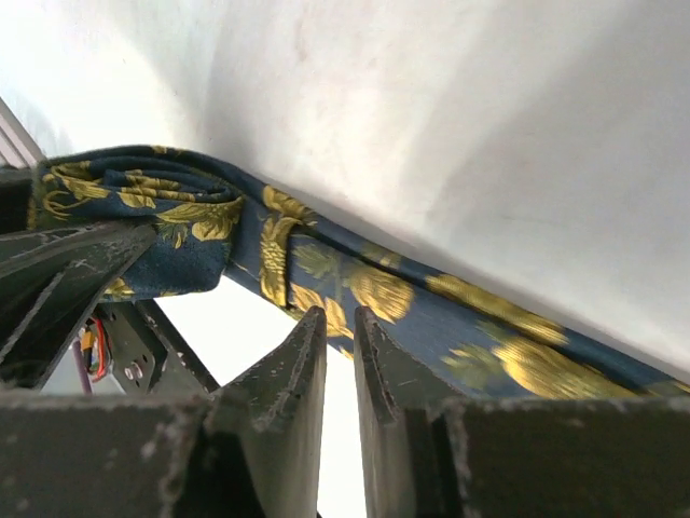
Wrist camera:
Prompt: Camera-to-pixel [275, 363] range, in millimetres? Roughly is fine.
Response: ~97 millimeters

Prompt: Camera-to-pixel [340, 96] range, in millimetres? Roughly is fine.
Response: ~161 millimeters

Prompt: Camera-to-pixel [484, 155] range, in millimetres? Roughly is fine.
Response: ~137 millimeters

Prompt: Camera-to-pixel [331, 171] range, in millimetres? Roughly is fine.
Response: ~174 millimeters

Prompt: Camera-to-pixel [446, 303] range, in millimetres? Roughly is fine.
Response: ~153 millimeters

Prompt: Camera-to-pixel [177, 239] range, in millimetres? Roughly is fine.
Response: ~184 millimeters

Prompt: How far from the camera would you say pixel [662, 172] is, in millimetres? Roughly is fine.
Response: ~111 millimeters

